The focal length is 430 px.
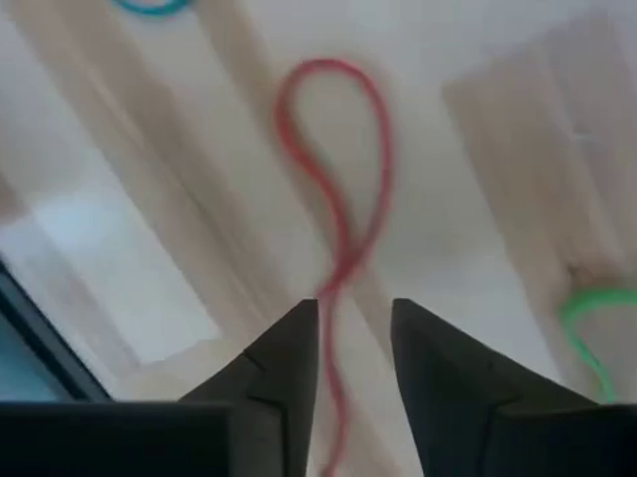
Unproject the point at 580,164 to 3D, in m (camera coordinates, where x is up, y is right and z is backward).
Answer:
(0.018, 0.063, -0.103)

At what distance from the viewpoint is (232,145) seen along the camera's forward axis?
0.112 meters

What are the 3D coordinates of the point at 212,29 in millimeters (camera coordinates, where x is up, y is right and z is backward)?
(50, -25, -103)

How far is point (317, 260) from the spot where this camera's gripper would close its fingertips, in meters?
0.020

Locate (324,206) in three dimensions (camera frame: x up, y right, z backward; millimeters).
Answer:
(9, 2, -115)

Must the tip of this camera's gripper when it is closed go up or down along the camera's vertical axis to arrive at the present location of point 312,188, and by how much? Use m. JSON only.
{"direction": "up", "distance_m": 0.032}

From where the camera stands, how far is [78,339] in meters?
0.144

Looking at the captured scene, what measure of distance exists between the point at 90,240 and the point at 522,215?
0.399 feet

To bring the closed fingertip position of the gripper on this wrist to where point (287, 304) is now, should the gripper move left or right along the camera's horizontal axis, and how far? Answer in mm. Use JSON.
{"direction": "left", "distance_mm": 19}

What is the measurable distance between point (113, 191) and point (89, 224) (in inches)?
0.56

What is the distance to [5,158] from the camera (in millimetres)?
123

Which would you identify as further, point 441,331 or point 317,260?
point 317,260

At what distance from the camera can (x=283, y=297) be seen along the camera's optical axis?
5.01 inches

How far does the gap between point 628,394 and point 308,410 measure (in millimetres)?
100

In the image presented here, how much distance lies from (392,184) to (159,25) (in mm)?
69

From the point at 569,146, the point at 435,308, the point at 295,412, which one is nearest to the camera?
the point at 295,412

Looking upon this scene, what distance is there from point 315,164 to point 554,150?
0.057m

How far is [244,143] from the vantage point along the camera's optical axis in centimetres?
11.2

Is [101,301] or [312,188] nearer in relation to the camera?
[312,188]

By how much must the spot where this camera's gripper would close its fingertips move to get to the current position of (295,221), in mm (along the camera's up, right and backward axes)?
(24, -16, -9)

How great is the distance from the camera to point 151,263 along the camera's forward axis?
0.129m

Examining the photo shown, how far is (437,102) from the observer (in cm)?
10.2

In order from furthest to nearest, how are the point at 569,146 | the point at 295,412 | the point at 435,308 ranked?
1. the point at 435,308
2. the point at 569,146
3. the point at 295,412

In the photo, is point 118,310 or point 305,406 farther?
point 118,310

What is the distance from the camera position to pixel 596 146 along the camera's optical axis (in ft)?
0.331

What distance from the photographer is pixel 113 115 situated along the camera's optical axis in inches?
4.48

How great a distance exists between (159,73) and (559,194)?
104mm
